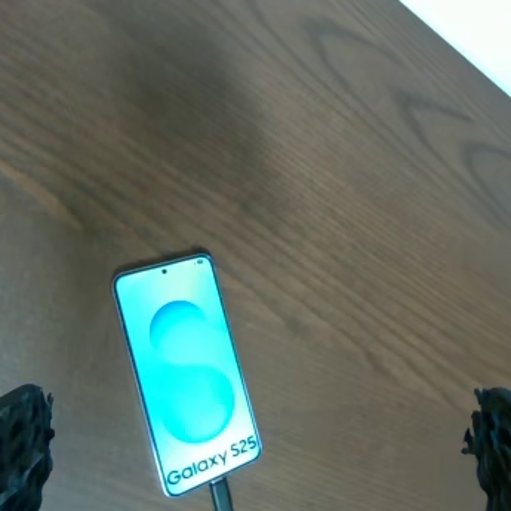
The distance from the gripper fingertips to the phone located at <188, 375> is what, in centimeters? 23.1 centimeters.
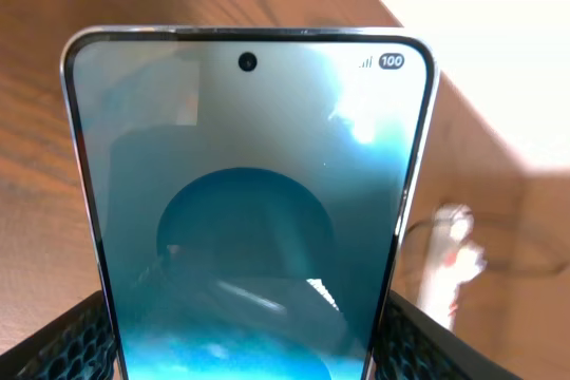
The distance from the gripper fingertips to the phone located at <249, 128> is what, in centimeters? 5.3 centimeters.
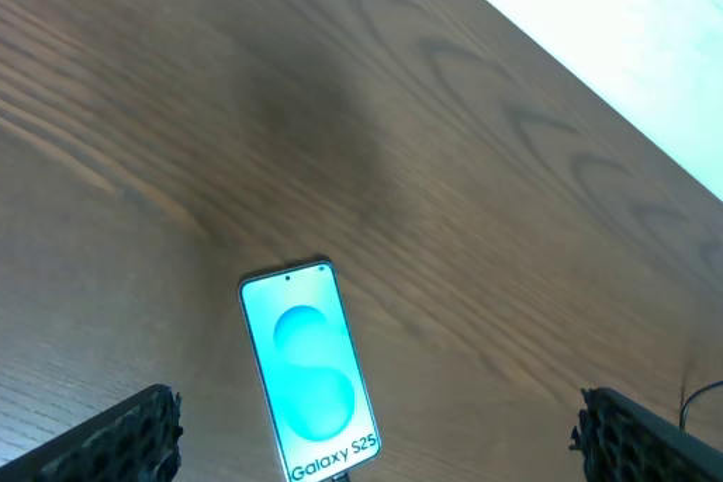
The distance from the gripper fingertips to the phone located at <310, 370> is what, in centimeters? 23.1 centimeters.
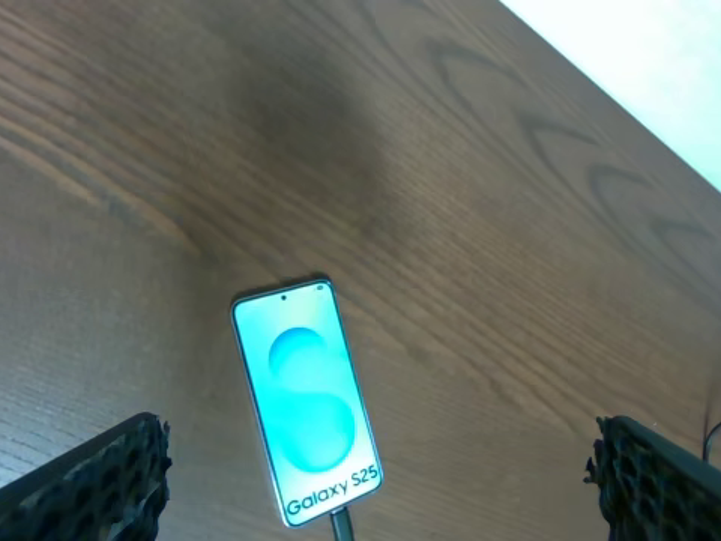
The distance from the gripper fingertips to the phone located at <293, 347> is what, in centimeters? 22.7 centimeters.
